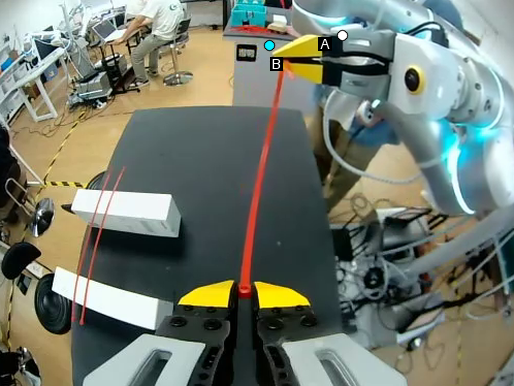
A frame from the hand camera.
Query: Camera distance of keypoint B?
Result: 55.0 in
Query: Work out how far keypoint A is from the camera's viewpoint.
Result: 6.0 in
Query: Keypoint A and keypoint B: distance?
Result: 62.2 in
